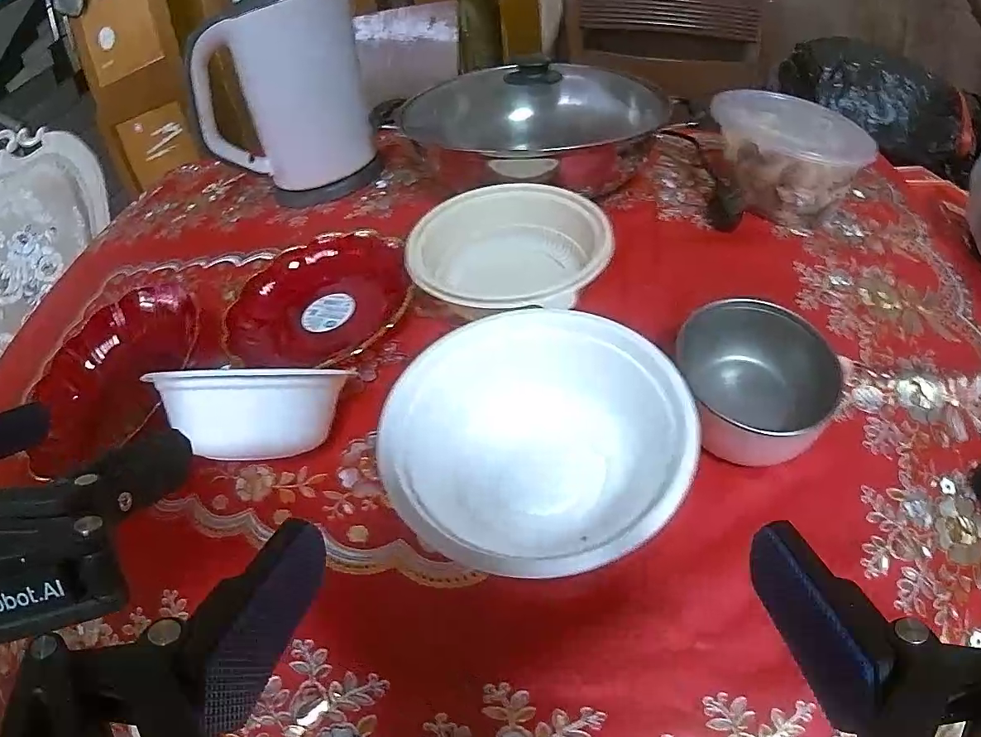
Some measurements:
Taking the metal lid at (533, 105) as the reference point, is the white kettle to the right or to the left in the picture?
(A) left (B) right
(A)
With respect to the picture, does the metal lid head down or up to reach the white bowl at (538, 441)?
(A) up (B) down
(B)
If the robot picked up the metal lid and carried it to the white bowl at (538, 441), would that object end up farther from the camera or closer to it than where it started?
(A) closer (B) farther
(A)
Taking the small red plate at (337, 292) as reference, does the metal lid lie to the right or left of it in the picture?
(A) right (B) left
(A)
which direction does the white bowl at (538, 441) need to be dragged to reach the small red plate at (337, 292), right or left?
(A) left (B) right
(A)
